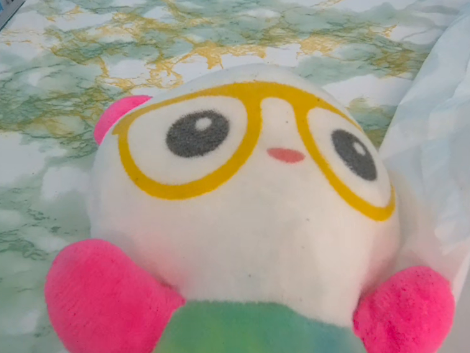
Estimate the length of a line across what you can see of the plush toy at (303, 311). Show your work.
Real size ≈ 12.2 cm
Edge pixels: (48, 311), (452, 311)
Apparent size = 452 − 48 = 404 px
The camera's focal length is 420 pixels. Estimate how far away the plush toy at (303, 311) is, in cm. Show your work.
Depth = focal length × real size ÷ apparent size = 420 × 12.2 ÷ 404 = 12.7 cm
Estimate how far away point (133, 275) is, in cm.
12.5
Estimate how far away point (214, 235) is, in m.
0.128
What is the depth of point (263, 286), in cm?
12.2
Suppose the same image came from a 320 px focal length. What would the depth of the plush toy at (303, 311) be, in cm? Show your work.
Depth = focal length × real size ÷ apparent size = 320 × 12.2 ÷ 404 = 9.7 cm
